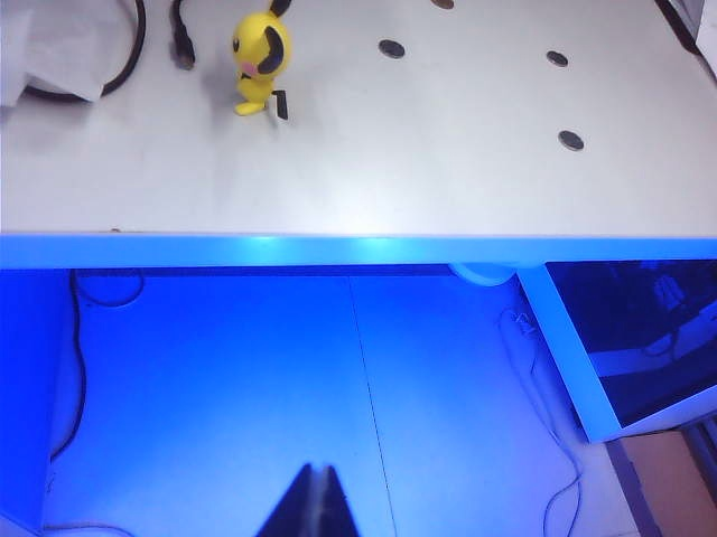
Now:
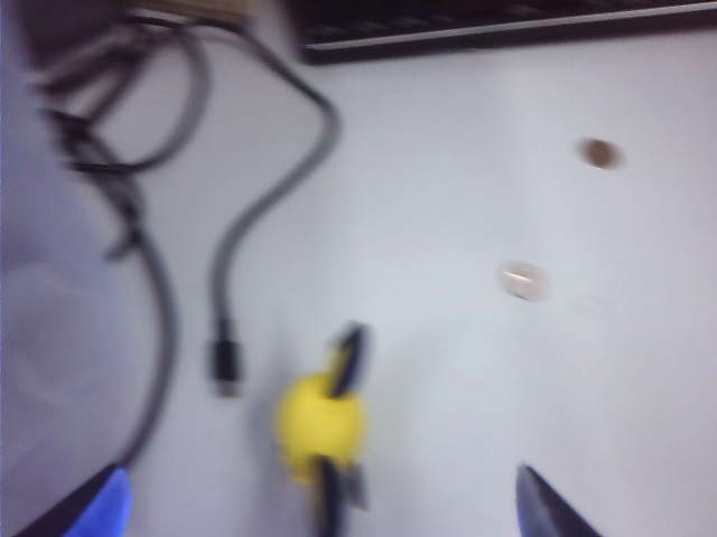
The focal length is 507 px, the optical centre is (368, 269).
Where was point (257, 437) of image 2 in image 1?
[208, 91]
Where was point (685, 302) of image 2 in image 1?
[490, 74]
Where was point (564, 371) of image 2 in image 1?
[415, 92]
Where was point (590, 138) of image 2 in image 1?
out of view
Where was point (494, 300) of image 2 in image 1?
[371, 54]
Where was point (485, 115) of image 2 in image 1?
out of view
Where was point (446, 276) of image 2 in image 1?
[338, 39]
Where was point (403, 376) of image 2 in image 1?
[310, 79]
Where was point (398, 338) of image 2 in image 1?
[306, 61]
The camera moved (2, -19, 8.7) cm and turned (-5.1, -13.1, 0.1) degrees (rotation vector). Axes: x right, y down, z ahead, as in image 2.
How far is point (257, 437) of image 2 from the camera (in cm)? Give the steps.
Match in image 1: (208, 91)
Lens distortion: small
Without the rotation = (208, 91) rotated by (5.1, 13.1, -0.1) degrees = (325, 48)
Disparity in y = 48 − 437 = -389 px
Pixels from centre = 48 − 269 = -221 px
Depth = (focal length × move down − pixels from centre × move ahead) / disparity = (507 × (-19) − (-221) × 8.7) / (-389) = (-9633 − (-1922.7)) / (-389) = -7710.3 / (-389) = 19.8 cm
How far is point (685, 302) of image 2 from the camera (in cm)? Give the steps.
Match in image 1: (490, 74)
Lens distortion: small
Without the rotation = (490, 74) rotated by (5.1, 13.1, -0.1) degrees = (630, -1)
Disparity in y = -1 − 302 = -303 px
Pixels from centre = -1 − 269 = -270 px
Depth = (focal length × move down − pixels from centre × move ahead) / disparity = (507 × (-19) − (-270) × 8.7) / (-303) = (-9633 − (-2349)) / (-303) = -7284 / (-303) = 24.0 cm
